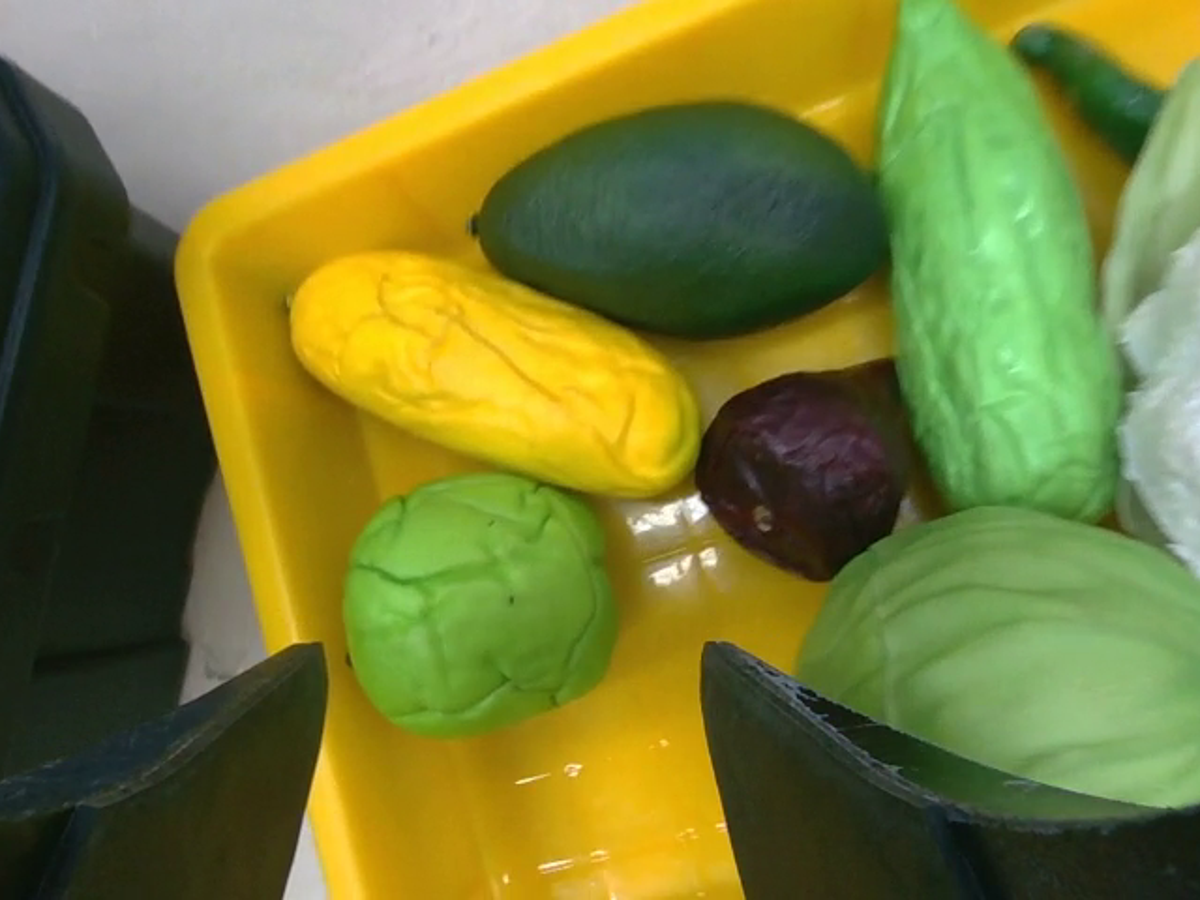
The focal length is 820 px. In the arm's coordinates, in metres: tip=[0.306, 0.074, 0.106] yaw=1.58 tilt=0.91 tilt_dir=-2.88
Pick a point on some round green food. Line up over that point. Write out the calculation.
Round green food: pixel (480, 610)
Spot straight below the gripper: (565, 640)
Offset right in the image ≈ -0.017 m
Offset up in the image ≈ 0.007 m
Image right, in the arm's axes = (cos(yaw), sin(yaw)) = (cos(1.58), sin(1.58)) = (-0.009, 1.000)
Image up, in the arm's axes = (-sin(yaw), cos(yaw)) = (-1.000, -0.009)
Move = offset right · image right + offset up · image up = -0.017 · (-0.009, 1.000) + 0.007 · (-1.000, -0.009) = (-0.007, -0.017) m
Goal = tip + move = (0.306, 0.074) + (-0.007, -0.017) = (0.299, 0.057) m
Distance to move = √((-0.007)² + (-0.017)²) = 0.018 m
Lined up before the move (within 0.02 m)? 0.018 < 0.02, so yes
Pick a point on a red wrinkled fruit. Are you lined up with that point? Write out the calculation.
Red wrinkled fruit: pixel (807, 449)
Spot straight below the gripper: (565, 640)
Offset right in the image ≈ 0.054 m
Offset up in the image ≈ 0.043 m
Image right, in the arm's axes = (cos(yaw), sin(yaw)) = (cos(1.58), sin(1.58)) = (-0.009, 1.000)
Image up, in the arm's axes = (-sin(yaw), cos(yaw)) = (-1.000, -0.009)
Move = offset right · image right + offset up · image up = 0.054 · (-0.009, 1.000) + 0.043 · (-1.000, -0.009) = (-0.043, 0.054) m
Goal = tip + move = (0.306, 0.074) + (-0.043, 0.054) = (0.263, 0.128) m
Distance to move = √((-0.043)² + 0.054²) = 0.069 m
Lined up (within 0.02 m)? 0.069 ≥ 0.02, so no
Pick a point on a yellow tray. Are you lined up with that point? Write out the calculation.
Yellow tray: pixel (563, 807)
Spot straight below the gripper: (565, 640)
Offset right in the image ≈ -0.014 m
Offset up in the image ≈ -0.052 m
Image right, in the arm's axes = (cos(yaw), sin(yaw)) = (cos(1.58), sin(1.58)) = (-0.009, 1.000)
Image up, in the arm's axes = (-sin(yaw), cos(yaw)) = (-1.000, -0.009)
Move = offset right · image right + offset up · image up = -0.014 · (-0.009, 1.000) + (-0.052) · (-1.000, -0.009) = (0.052, -0.014) m
Goal = tip + move = (0.306, 0.074) + (0.052, -0.014) = (0.358, 0.060) m
Distance to move = √(0.052² + (-0.014)²) = 0.054 m
Lined up (within 0.02 m)? 0.054 ≥ 0.02, so no
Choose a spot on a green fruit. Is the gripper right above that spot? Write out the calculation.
Green fruit: pixel (690, 216)
Spot straight below the gripper: (565, 640)
Offset right in the image ≈ 0.032 m
Offset up in the image ≈ 0.097 m
Image right, in the arm's axes = (cos(yaw), sin(yaw)) = (cos(1.58), sin(1.58)) = (-0.009, 1.000)
Image up, in the arm's axes = (-sin(yaw), cos(yaw)) = (-1.000, -0.009)
Move = offset right · image right + offset up · image up = 0.032 · (-0.009, 1.000) + 0.097 · (-1.000, -0.009) = (-0.097, 0.031) m
Goal = tip + move = (0.306, 0.074) + (-0.097, 0.031) = (0.209, 0.105) m
Distance to move = √((-0.097)² + 0.031²) = 0.102 m
Lined up (within 0.02 m)? 0.102 ≥ 0.02, so no
